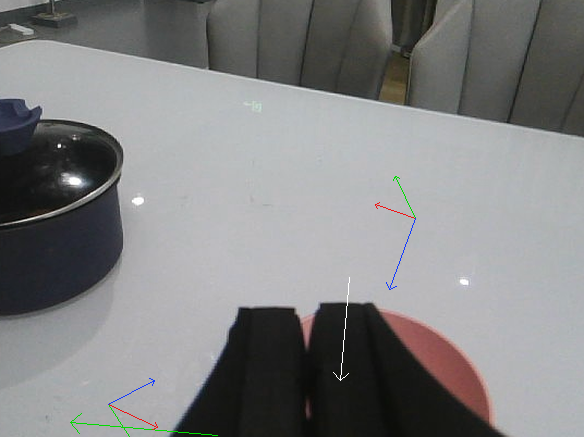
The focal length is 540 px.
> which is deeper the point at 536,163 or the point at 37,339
The point at 536,163
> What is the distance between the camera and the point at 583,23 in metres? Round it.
1.13 m
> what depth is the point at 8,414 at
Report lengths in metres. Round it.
0.36 m
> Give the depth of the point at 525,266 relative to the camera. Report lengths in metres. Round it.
0.53 m
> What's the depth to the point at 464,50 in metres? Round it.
1.21 m
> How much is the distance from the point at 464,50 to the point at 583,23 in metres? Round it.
0.24 m
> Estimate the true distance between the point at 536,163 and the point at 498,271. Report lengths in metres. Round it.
0.28 m
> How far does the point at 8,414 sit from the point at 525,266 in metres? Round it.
0.45 m
